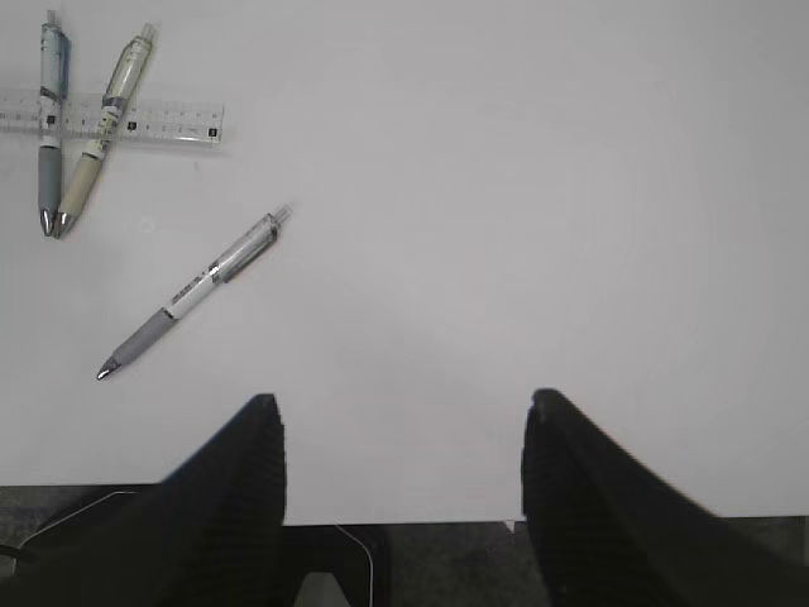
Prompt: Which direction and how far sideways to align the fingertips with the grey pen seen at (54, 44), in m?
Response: I'd say 0.212 m to the left.

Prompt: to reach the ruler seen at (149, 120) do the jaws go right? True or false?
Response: false

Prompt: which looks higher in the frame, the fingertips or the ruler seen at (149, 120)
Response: In the frame, the ruler seen at (149, 120) appears higher than the fingertips.

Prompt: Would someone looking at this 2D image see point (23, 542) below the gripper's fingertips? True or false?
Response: True.

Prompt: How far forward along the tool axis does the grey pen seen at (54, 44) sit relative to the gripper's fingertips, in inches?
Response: It's 12.9 in.

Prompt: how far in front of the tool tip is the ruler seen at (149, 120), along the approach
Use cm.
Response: About 29.9 cm.

